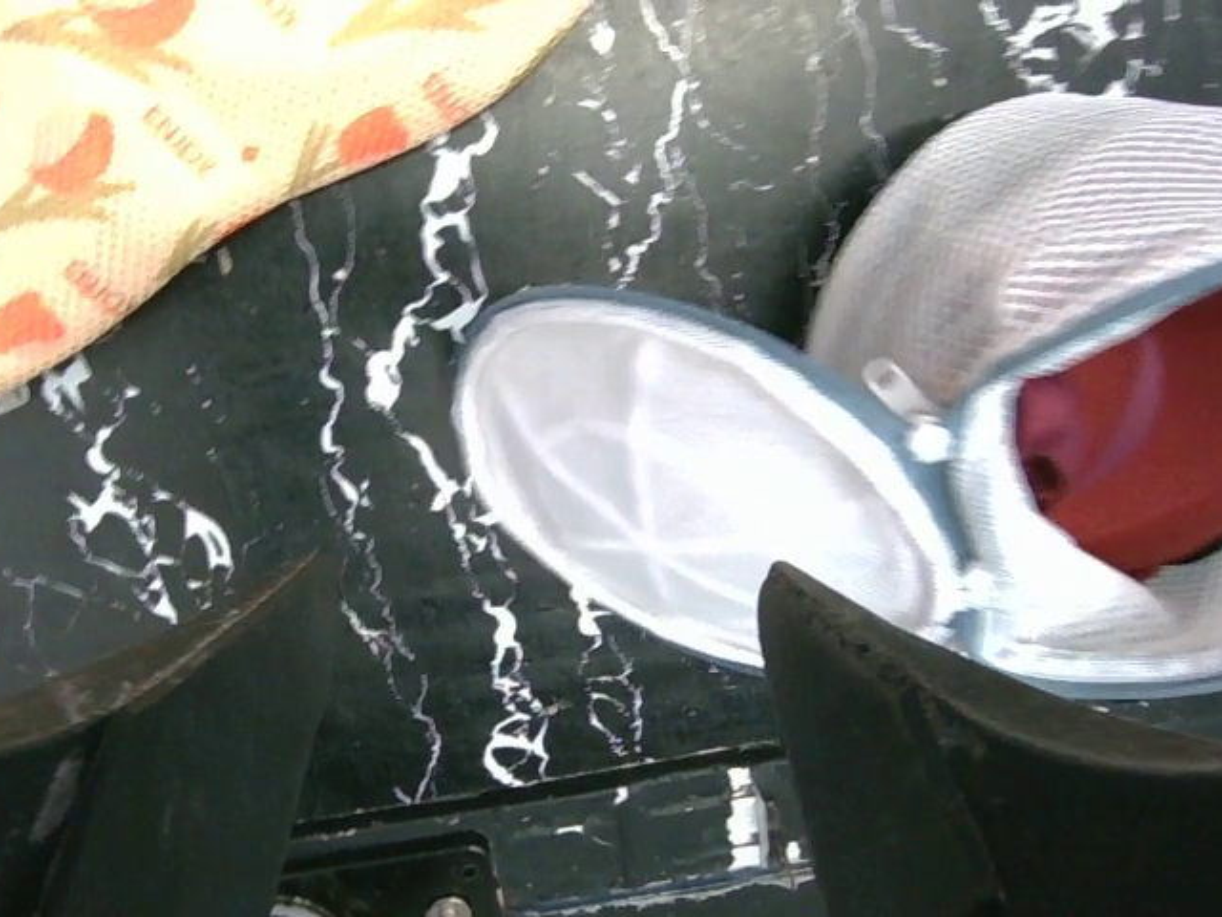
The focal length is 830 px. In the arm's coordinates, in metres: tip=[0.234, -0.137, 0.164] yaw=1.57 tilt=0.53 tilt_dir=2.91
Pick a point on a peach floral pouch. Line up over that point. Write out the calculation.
Peach floral pouch: at (21, 148)
Spot straight below the gripper: (499, 371)
Error right in the image ≈ -0.132 m
Error up in the image ≈ 0.075 m
Image right, in the arm's axes = (cos(yaw), sin(yaw)) = (cos(1.57), sin(1.57)) = (0.001, 1.000)
Image up, in the arm's axes = (-sin(yaw), cos(yaw)) = (-1.000, 0.001)
Move = error right * image right + error up * image up = -0.132 * (0.001, 1.000) + 0.075 * (-1.000, 0.001) = (-0.075, -0.132) m
Goal = tip + move = (0.234, -0.137) + (-0.075, -0.132) = (0.159, -0.269) m
Length of the move = sqrt((-0.075)^2 + (-0.132)^2) = 0.152 m
Lined up before the move (within 0.02 m)? 0.152 >= 0.02, so no
